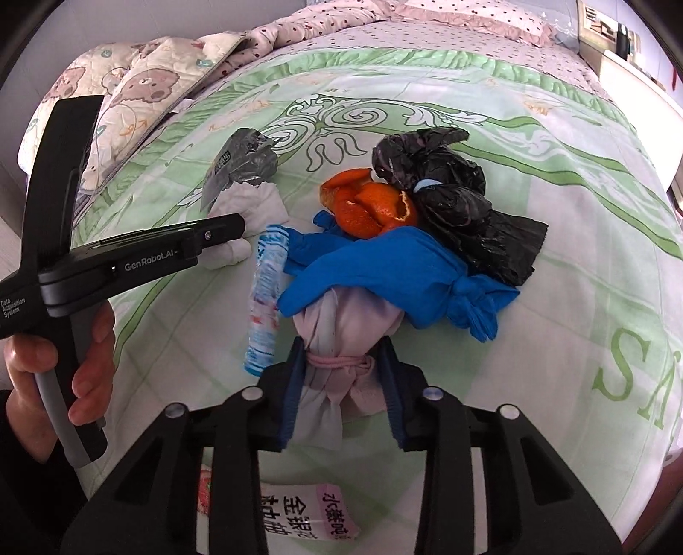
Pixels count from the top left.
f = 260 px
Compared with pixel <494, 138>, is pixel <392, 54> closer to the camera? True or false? false
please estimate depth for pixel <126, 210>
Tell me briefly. Depth: 0.286 m.
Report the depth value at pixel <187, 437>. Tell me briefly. Approximately 0.056 m.
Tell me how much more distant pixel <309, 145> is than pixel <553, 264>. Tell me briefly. 0.123 m behind.
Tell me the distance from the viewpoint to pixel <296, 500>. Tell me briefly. Its depth is about 0.082 m.
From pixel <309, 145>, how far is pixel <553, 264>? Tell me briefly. I'd say 0.245 m.
